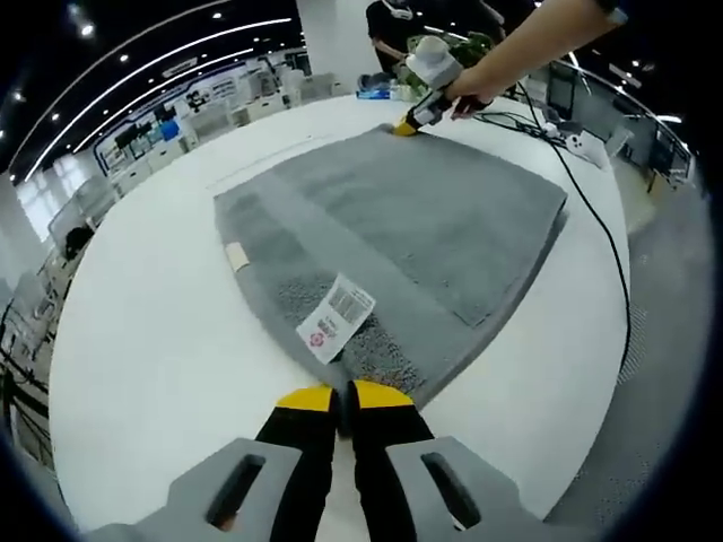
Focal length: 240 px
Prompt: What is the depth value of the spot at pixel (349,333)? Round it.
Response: 5 inches

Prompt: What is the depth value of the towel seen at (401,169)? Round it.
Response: 10 inches

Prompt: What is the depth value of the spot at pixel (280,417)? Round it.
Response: 3 inches

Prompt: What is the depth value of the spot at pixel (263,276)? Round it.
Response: 7 inches

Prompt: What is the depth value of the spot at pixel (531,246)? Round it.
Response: 6 inches

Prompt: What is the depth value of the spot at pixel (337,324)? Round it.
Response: 5 inches

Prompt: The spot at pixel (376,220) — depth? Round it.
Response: 8 inches

